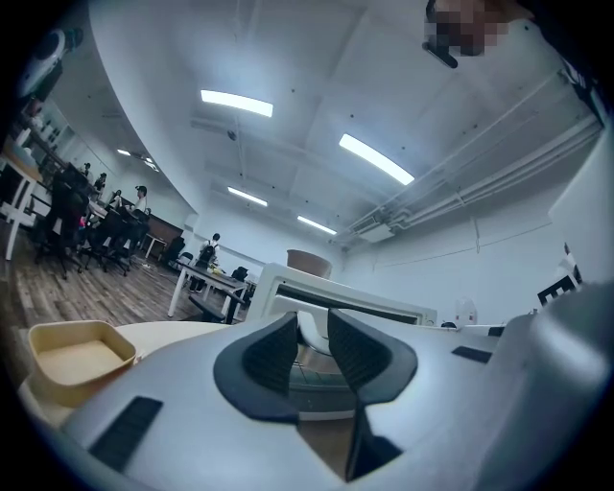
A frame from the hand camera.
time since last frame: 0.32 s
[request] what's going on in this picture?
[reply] it's a fisheye view past a gripper with dark jaws, showing a big room with desks, people in the background and long ceiling lights.
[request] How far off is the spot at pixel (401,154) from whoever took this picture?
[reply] about 6.8 ft
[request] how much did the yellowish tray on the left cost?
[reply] i can't tell its price from a photo.
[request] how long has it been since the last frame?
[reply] 0.32 s
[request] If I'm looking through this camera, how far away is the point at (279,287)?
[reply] about 0.7 ft
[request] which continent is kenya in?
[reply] kenya is in africa.
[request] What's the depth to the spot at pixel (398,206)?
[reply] about 9.2 ft
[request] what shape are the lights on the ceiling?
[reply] they're long, thin rectangles.
